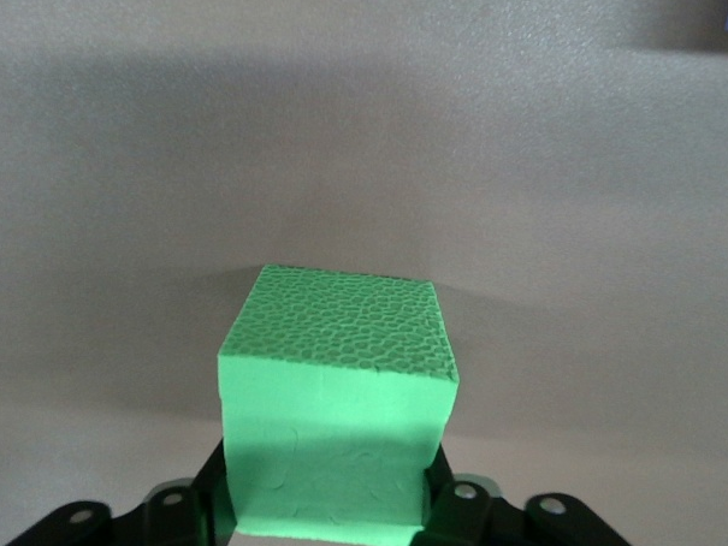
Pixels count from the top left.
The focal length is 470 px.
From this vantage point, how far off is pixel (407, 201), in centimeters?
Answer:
Approximately 15.5 cm.
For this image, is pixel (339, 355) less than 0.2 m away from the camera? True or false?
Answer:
True.
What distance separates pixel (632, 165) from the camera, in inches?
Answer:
Approximately 5.9 in.
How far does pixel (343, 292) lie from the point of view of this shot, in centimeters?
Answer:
Approximately 15.0 cm.
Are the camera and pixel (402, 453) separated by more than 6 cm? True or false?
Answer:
True.
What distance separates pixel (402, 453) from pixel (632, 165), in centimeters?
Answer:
Approximately 11.6 cm.
